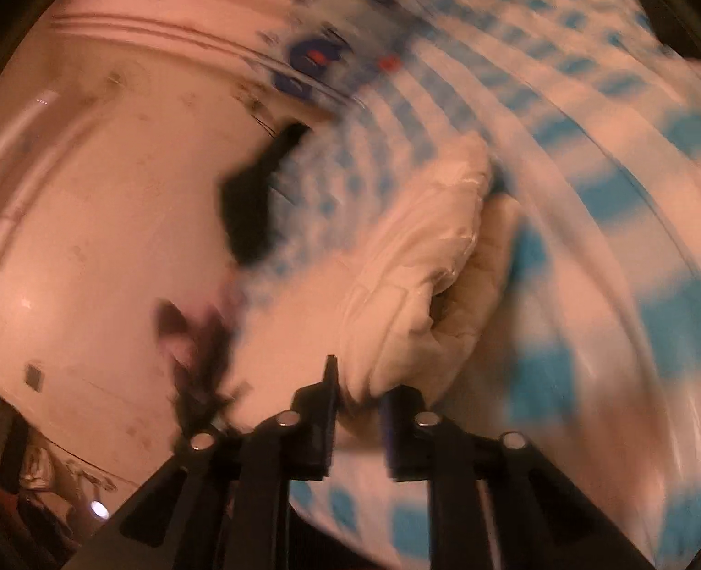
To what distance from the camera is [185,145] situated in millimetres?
1098

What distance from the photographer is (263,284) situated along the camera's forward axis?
32.89 inches

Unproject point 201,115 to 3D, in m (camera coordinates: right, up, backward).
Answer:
(-0.799, 0.912, -1.155)

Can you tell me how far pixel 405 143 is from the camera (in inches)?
20.77

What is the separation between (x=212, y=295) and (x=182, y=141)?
0.927 metres

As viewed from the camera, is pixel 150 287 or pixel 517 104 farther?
pixel 150 287

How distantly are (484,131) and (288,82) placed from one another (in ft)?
2.987

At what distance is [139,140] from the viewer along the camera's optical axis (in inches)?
38.48

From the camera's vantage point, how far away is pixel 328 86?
88.6 centimetres

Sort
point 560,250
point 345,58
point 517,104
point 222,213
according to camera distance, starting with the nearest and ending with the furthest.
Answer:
point 560,250
point 517,104
point 345,58
point 222,213

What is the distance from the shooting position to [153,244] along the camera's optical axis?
36.65 inches

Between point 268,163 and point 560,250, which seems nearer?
point 560,250

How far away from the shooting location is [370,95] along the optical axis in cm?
69.8

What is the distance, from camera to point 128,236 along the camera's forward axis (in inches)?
34.49

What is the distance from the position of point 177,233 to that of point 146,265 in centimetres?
19.0

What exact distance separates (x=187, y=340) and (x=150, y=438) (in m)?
0.445

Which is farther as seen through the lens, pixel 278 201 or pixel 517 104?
pixel 278 201

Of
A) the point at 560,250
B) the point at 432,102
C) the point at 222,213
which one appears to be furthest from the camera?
the point at 222,213

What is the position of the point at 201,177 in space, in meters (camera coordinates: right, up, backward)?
(-0.689, 0.499, -1.108)

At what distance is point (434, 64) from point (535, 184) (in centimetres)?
50.9

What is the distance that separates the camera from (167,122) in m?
1.063

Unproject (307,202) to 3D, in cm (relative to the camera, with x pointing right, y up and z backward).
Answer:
(-13.1, 25.0, -83.0)

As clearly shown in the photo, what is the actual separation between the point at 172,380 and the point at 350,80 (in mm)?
1167
